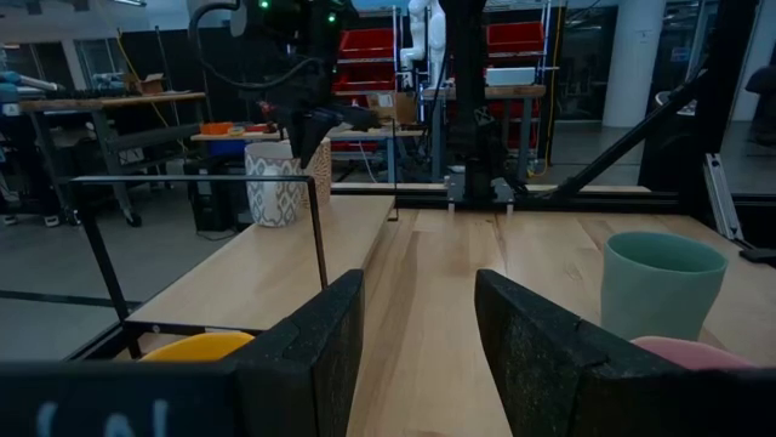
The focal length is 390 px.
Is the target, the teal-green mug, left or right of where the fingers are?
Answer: Right.
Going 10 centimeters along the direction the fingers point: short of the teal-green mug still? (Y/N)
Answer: Y.
